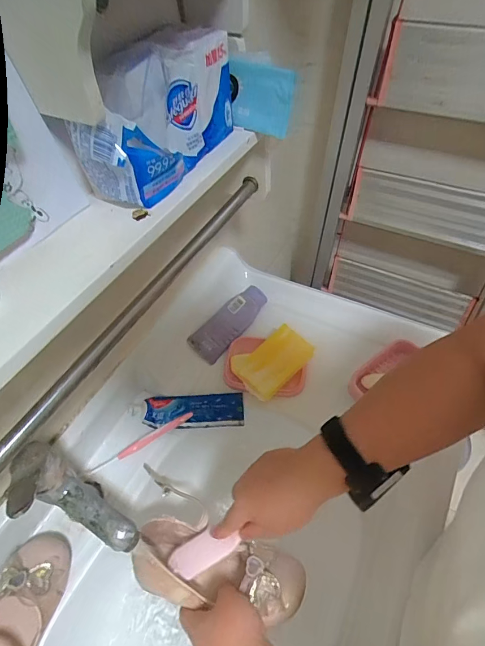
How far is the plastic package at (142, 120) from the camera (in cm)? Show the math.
Edge pixels: (149, 36), (149, 208)
True span ≈ 16.7 cm
Apparent span = 208 - 36 = 172 px
Focal length ≈ 380 px
Depth = focal length × true span / apparent span = 380 × 16.7 / 172 = 36.9 cm
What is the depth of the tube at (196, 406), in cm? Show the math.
Edge pixels: (131, 414), (244, 408)
True span ≈ 17.2 cm
Apparent span = √((244 - 131)² + (414 - 408)²) = 113 px
Depth = focal length × true span / apparent span = 380 × 17.2 / 113 = 57.8 cm
